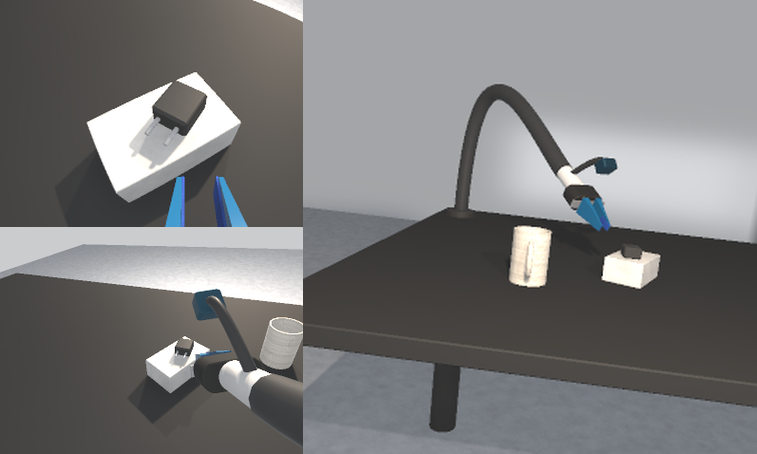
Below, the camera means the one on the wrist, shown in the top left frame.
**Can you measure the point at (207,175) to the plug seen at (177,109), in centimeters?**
roughly 8.5 centimeters

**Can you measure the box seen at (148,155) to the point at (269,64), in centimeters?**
roughly 25.0 centimeters

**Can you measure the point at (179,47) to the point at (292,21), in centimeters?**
roughly 30.2 centimeters

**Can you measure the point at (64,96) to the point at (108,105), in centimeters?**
roughly 7.9 centimeters

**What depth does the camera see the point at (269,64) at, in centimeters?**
roughly 28.6 centimeters

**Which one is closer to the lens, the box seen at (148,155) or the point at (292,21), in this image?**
the box seen at (148,155)

